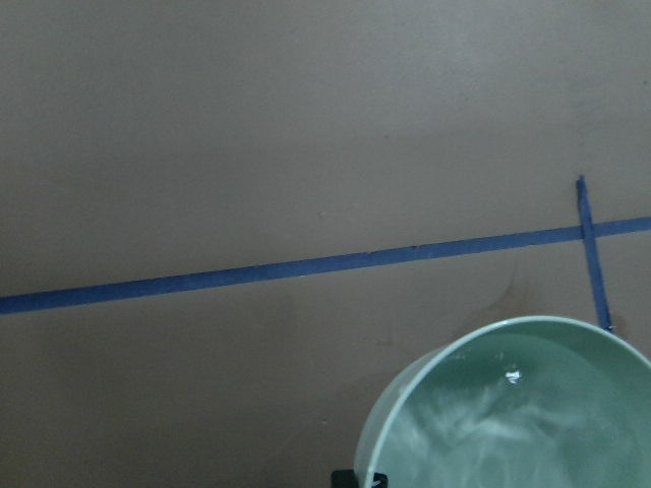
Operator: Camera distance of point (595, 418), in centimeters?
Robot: About 22.2 centimeters.
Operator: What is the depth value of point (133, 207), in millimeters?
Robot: About 283 millimeters from the camera.
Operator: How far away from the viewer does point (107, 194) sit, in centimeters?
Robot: It's roughly 28.1 centimeters from the lens.
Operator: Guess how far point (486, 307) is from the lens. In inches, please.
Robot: 12.6 inches.
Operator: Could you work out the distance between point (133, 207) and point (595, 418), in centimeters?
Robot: The distance is about 27.0 centimeters.
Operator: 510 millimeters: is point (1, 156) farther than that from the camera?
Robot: no
